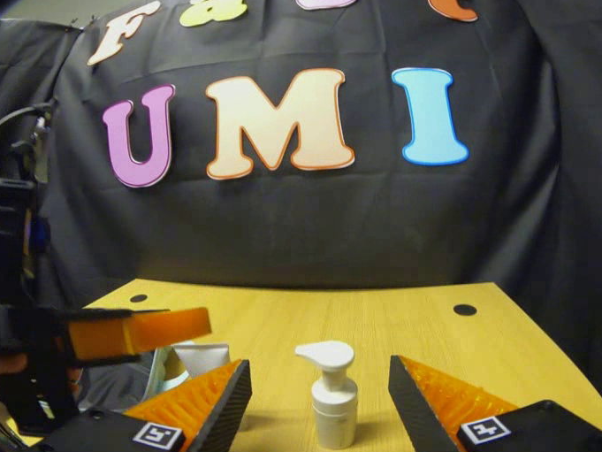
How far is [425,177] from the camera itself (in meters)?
0.67

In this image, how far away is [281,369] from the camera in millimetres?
441

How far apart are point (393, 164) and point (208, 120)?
20.53 inches

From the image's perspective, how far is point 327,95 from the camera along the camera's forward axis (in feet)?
2.27

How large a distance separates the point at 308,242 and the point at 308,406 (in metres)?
0.47

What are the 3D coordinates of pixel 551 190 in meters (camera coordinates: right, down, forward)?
(0.750, -0.137, 0.594)

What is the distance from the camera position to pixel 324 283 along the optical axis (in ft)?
2.49

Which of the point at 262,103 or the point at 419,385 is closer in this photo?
the point at 419,385

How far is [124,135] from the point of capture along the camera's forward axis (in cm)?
70.7

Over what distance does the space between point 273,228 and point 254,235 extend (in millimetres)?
59

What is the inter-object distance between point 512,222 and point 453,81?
0.50 metres

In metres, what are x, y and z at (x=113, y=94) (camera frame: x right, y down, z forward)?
(-0.647, -0.518, 0.702)

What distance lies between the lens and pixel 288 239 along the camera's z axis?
29.22 inches

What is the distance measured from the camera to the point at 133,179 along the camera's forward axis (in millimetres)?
727

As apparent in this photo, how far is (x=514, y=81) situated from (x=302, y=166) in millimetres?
748

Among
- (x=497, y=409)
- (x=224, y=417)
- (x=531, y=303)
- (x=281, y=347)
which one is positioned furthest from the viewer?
(x=531, y=303)

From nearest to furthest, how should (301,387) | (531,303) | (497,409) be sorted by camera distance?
(497,409) < (301,387) < (531,303)

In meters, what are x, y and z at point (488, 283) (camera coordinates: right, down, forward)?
(0.548, 0.186, 0.676)

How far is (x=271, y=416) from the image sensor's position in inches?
12.76

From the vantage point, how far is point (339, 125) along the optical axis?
691mm

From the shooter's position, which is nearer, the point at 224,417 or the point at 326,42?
the point at 224,417

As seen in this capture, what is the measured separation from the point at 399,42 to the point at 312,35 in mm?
267
